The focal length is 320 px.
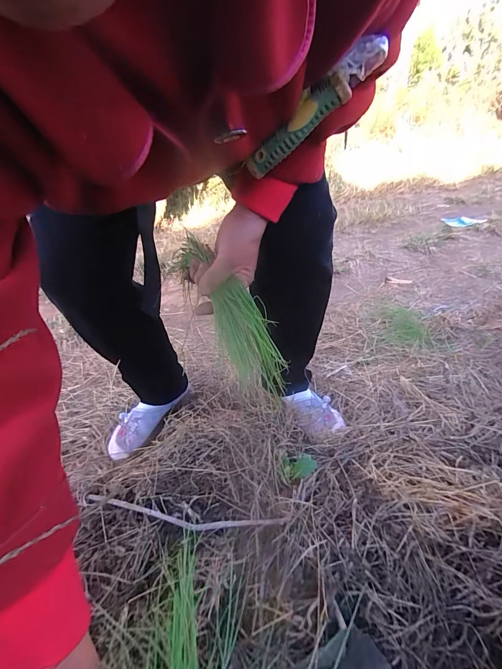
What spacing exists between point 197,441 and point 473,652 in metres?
0.419

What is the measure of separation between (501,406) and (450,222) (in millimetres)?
1540

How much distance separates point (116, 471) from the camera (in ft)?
1.905

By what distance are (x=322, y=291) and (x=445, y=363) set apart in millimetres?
409

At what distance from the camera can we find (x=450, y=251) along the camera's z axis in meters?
1.450

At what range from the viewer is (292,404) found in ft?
2.072

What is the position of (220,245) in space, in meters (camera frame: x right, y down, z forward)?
(-0.037, -0.108, 0.394)

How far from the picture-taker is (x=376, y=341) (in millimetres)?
886

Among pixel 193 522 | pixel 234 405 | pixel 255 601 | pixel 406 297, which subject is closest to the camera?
pixel 255 601

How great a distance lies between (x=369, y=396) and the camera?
0.633 meters

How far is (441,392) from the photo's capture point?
65.6 centimetres

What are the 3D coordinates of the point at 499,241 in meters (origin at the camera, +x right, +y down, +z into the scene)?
(1.138, -0.426, 1.485)

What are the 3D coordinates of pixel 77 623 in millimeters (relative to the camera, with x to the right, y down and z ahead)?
(-138, 231, 259)

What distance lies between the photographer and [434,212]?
6.277ft

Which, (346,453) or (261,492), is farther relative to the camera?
(346,453)

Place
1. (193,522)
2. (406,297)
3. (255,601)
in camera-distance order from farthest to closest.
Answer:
(406,297)
(193,522)
(255,601)

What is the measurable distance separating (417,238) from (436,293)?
1.861ft

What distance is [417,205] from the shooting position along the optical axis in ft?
6.588

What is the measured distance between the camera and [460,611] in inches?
12.45

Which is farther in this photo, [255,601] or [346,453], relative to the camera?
[346,453]

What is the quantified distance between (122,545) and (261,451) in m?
0.241

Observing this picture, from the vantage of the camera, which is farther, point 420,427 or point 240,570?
point 420,427

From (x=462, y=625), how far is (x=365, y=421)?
0.298 metres
